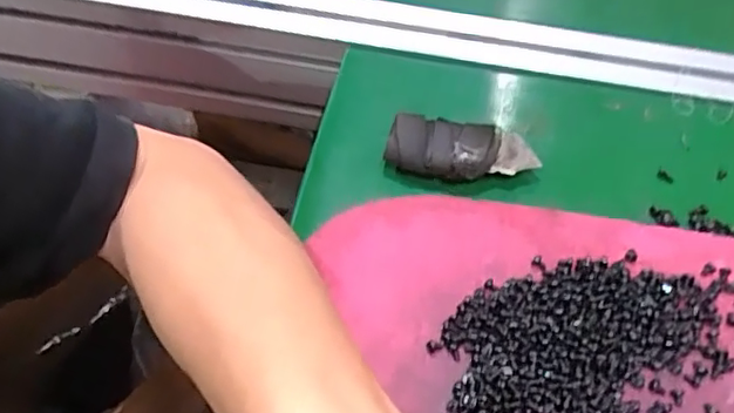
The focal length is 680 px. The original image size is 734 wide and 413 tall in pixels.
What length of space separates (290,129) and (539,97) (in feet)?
0.56

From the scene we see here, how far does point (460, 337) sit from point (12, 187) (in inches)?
7.34

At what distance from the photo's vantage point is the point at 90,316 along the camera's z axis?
37.27 inches

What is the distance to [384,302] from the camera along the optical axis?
285 mm

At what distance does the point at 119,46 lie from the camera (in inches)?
17.28

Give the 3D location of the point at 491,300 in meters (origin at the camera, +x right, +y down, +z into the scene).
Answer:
(0.052, 0.039, 0.282)

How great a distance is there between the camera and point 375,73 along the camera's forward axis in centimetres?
38.4

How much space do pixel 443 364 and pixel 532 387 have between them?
3.5 cm

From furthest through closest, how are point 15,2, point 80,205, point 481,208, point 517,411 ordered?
point 15,2
point 481,208
point 80,205
point 517,411

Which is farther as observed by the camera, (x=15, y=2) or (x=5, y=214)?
(x=15, y=2)

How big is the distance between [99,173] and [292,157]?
0.662 feet

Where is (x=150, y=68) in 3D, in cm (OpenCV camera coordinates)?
(-14.2, -9.0, 44.8)

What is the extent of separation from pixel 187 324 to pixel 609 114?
0.25 metres

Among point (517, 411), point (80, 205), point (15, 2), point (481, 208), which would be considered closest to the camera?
point (517, 411)

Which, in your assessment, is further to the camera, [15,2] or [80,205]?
[15,2]

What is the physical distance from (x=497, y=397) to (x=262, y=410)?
0.11m

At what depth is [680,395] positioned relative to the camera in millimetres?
265

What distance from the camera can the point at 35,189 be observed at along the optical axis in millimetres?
270

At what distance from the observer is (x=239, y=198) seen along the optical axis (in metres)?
0.28

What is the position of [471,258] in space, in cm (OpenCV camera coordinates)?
(4.6, 2.3, 29.6)

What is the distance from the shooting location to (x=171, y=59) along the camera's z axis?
440 mm

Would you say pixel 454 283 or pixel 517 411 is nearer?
pixel 517 411

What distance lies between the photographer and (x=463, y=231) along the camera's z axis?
0.31m
